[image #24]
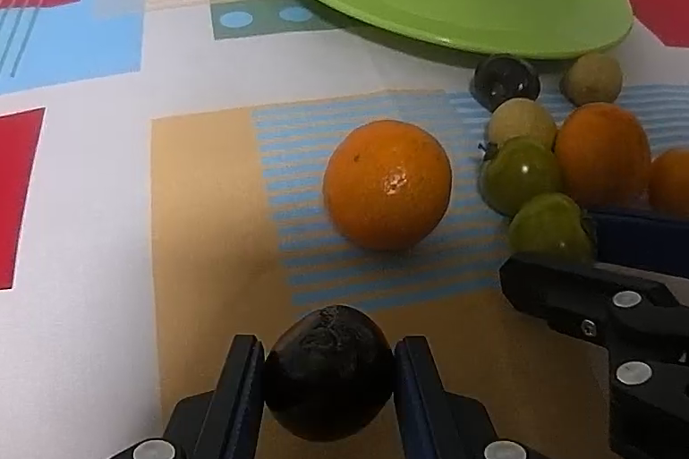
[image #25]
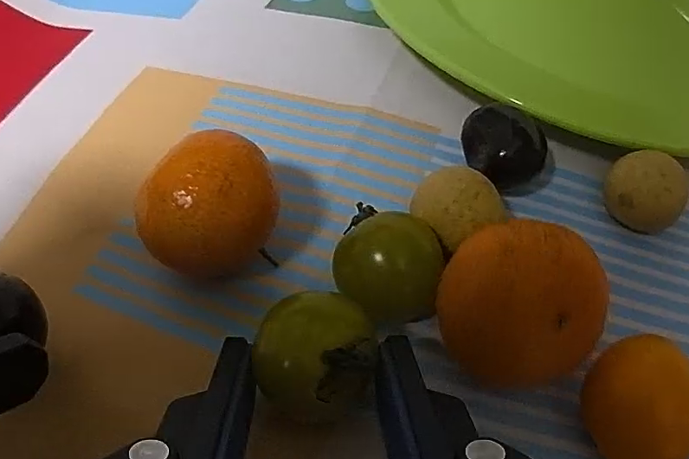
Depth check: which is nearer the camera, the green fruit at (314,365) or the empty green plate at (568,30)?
The green fruit.
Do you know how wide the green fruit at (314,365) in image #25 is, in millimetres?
26 mm.
